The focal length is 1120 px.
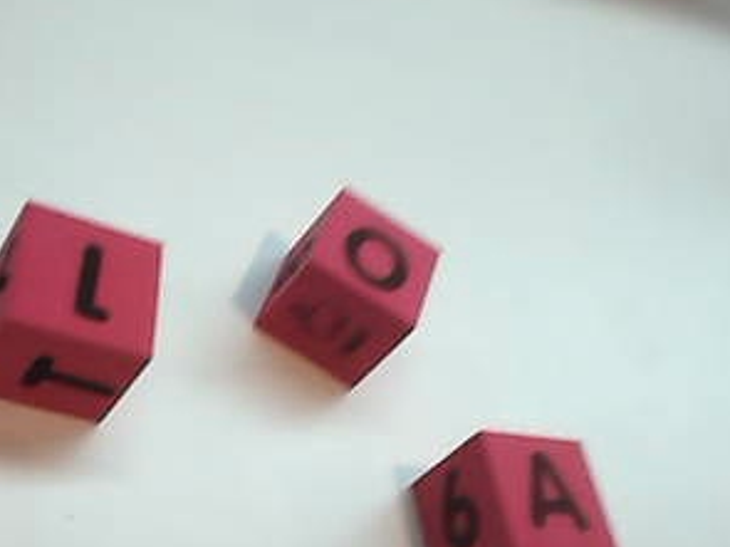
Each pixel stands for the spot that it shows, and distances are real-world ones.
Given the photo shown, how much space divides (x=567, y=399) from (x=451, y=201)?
0.395 feet

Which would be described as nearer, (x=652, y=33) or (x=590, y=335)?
(x=590, y=335)

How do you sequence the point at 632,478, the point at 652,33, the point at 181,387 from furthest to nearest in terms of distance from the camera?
the point at 652,33
the point at 632,478
the point at 181,387

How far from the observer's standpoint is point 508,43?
73.0cm

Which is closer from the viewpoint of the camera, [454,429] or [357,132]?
[454,429]

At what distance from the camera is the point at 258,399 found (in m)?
0.447

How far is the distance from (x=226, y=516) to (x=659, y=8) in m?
0.629

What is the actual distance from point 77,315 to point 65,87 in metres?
0.167

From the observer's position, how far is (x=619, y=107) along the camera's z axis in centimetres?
75.7

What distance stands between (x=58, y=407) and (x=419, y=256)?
0.162 meters

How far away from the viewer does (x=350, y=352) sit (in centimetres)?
46.1

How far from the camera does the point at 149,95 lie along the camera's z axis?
1.708ft

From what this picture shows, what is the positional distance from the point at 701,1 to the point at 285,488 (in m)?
0.668

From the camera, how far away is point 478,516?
422 mm

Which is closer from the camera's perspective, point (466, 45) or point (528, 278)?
point (528, 278)

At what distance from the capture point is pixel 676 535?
1.750 feet

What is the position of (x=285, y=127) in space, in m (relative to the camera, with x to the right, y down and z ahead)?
(-0.040, -0.073, 0.560)

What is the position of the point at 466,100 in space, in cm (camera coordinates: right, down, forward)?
(5.9, -10.2, 66.2)

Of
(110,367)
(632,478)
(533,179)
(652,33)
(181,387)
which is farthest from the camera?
(652,33)

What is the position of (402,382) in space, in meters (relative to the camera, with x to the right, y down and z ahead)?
(0.016, 0.048, 0.496)

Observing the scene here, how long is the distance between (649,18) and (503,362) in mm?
428

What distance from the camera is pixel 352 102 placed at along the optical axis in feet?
1.973

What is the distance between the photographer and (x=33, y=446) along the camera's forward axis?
0.383m
